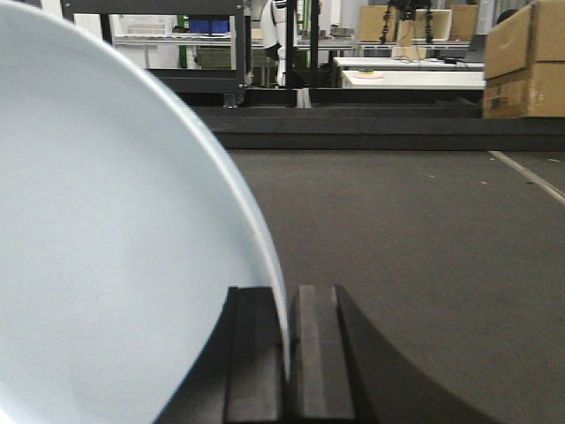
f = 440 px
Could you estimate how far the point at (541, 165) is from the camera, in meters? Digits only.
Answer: 0.951
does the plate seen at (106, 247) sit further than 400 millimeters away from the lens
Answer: No
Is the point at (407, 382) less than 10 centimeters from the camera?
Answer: Yes
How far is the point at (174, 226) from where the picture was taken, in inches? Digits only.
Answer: 5.4
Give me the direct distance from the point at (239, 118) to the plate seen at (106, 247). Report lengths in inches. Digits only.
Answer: 36.0
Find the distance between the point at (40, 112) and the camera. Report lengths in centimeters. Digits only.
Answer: 14.1
